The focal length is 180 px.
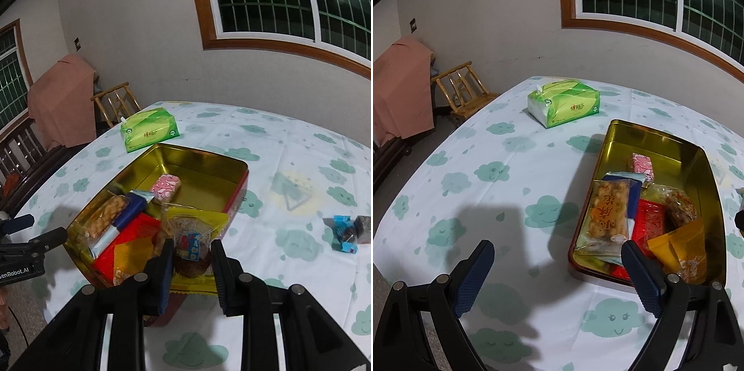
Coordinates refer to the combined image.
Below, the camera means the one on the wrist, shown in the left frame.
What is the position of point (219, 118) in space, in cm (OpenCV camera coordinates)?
(9.4, -19.1, 46.8)

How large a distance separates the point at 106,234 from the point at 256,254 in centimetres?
19.3

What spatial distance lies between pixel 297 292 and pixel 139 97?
190.0 centimetres

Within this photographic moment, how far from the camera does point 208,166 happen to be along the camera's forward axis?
28.4 centimetres

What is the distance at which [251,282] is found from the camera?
67 millimetres

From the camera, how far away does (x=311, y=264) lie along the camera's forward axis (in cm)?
15.8

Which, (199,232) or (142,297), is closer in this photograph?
(142,297)

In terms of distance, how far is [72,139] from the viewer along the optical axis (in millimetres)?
1704

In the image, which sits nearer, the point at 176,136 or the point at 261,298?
the point at 261,298

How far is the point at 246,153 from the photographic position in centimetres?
33.0

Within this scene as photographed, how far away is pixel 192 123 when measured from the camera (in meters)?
0.466

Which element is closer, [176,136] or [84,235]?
[84,235]

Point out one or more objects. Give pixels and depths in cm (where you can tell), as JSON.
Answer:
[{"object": "blue-wrapped candy", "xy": [342, 233]}, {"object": "grey pack", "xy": [370, 228]}, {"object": "gold tin", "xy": [195, 159], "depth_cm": 28.8}, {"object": "pink candy", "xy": [166, 184], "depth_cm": 26.4}, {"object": "green tissue pack", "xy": [150, 131], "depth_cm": 39.0}, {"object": "cloud-print tablecloth", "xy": [309, 285], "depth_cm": 14.0}]

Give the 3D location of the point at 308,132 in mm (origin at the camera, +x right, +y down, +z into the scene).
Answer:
(319, -146, 365)

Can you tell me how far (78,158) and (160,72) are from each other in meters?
1.227

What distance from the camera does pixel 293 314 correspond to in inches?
1.85

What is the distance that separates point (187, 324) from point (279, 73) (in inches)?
47.56

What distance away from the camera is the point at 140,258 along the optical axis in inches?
6.31
